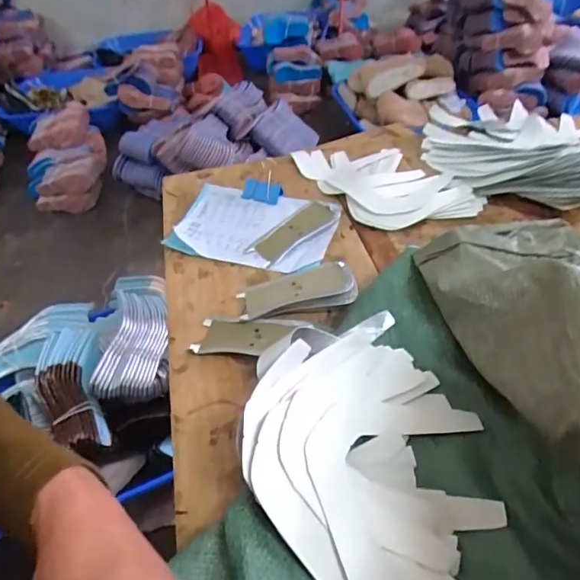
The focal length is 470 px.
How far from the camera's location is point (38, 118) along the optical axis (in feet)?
6.945

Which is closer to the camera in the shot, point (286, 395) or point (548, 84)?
point (286, 395)

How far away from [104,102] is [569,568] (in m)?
2.486

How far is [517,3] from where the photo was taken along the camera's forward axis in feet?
5.927

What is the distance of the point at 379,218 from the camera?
57.0 centimetres

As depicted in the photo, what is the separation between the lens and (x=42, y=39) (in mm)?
2355

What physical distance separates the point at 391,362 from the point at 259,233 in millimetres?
249

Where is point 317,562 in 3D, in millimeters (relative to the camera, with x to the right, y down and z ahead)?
(18, 175, 299)

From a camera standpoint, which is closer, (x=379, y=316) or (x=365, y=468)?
(x=365, y=468)

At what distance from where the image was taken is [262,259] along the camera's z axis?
21.22 inches

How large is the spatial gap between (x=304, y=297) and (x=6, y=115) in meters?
2.305

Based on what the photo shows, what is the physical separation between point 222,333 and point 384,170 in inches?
13.30

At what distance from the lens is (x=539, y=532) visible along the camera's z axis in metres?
0.304

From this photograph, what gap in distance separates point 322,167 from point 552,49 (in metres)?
1.822

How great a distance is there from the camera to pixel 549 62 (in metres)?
1.934

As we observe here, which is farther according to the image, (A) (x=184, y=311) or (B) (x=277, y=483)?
(A) (x=184, y=311)

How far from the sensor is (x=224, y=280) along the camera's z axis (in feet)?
1.708

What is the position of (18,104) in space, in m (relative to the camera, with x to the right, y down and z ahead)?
(-1.300, -0.891, 2.228)

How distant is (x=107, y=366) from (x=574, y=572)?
2.652ft

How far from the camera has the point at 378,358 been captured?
1.358 ft

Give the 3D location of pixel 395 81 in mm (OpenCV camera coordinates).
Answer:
(425, -835, 1870)

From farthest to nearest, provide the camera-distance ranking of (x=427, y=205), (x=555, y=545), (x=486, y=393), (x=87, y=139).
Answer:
(x=87, y=139) > (x=427, y=205) > (x=486, y=393) > (x=555, y=545)

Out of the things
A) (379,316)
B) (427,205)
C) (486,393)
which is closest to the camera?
(486,393)
